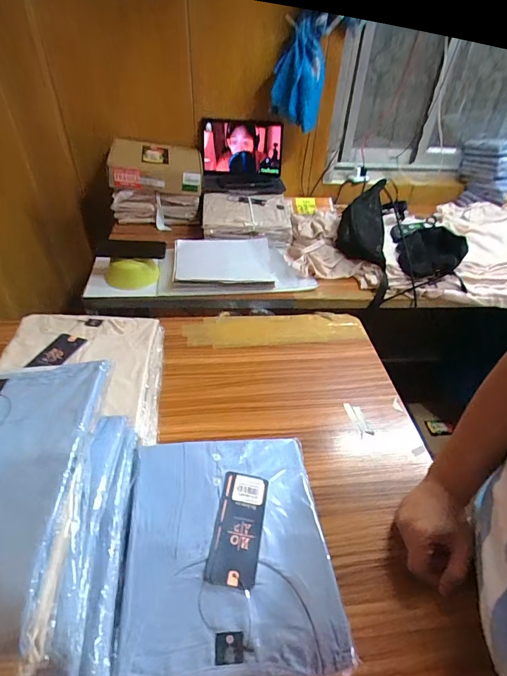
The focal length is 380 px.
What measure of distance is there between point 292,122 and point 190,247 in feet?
1.70

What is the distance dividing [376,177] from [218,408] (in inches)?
47.07

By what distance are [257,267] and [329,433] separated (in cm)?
64.8

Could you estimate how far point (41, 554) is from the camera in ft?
0.87

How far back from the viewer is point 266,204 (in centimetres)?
117.3

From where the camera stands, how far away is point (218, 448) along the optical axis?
0.50m

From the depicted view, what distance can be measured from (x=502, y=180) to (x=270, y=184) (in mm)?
783

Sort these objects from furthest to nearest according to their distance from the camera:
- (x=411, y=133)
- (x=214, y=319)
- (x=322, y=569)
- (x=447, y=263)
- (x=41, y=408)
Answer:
(x=411, y=133)
(x=447, y=263)
(x=214, y=319)
(x=322, y=569)
(x=41, y=408)

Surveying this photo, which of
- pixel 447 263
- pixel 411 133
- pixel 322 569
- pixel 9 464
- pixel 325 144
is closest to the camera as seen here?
pixel 9 464

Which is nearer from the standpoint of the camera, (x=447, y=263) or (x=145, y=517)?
(x=145, y=517)

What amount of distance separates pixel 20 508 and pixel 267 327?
2.003ft

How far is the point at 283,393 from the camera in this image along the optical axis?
71.3 centimetres

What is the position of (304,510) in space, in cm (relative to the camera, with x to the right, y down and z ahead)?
(6.0, 20.2, 44.6)

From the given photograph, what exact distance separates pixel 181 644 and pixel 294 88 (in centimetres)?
124.6

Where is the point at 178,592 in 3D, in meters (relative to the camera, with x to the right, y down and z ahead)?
(-0.073, 0.249, 0.372)

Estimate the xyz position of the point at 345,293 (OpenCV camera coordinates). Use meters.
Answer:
(0.240, -0.116, 0.991)

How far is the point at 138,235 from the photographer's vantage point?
1198 mm

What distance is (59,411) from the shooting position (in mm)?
351

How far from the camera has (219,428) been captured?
646mm

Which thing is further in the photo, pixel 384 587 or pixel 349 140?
pixel 349 140

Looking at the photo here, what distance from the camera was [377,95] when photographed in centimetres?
137.7

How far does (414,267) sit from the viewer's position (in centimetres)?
100.5

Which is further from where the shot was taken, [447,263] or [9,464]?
[447,263]
